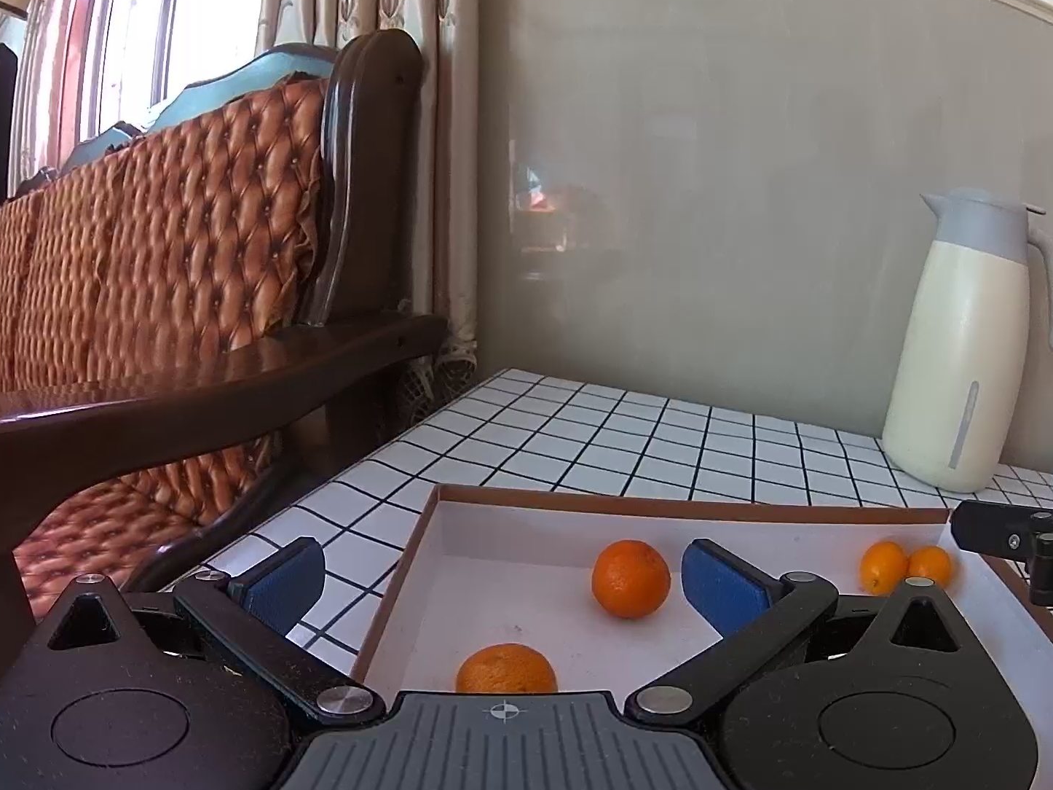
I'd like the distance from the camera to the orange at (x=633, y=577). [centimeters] Roughly 24.9 centimeters.
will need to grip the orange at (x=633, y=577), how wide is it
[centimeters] Roughly 3.8 centimeters.
